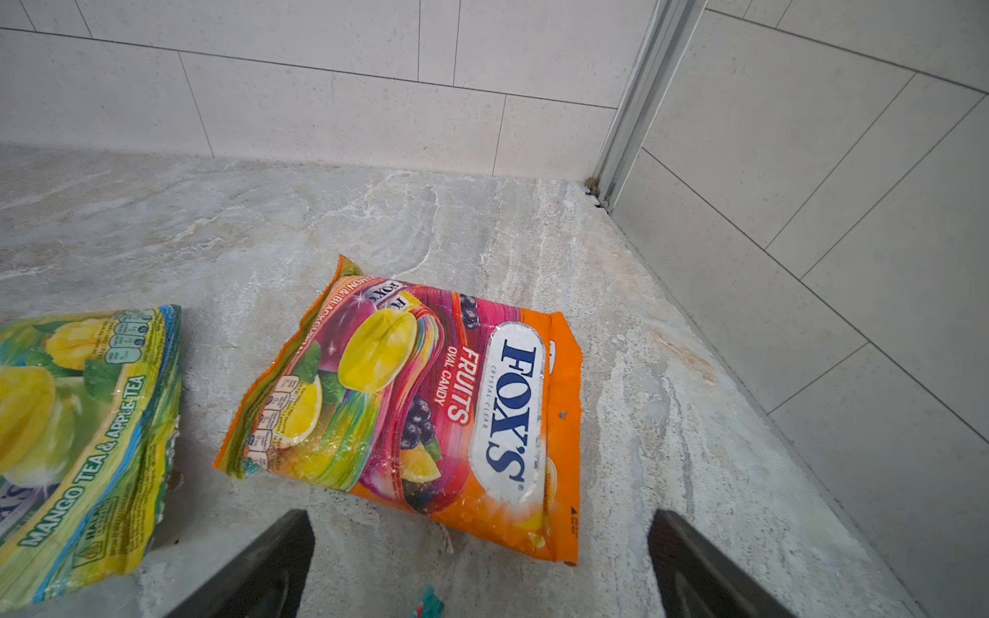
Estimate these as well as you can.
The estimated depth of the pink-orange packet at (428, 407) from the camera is 164 mm.
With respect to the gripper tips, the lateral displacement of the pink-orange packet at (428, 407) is 21 mm left.
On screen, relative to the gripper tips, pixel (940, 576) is lower.
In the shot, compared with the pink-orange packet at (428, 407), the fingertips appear lower.
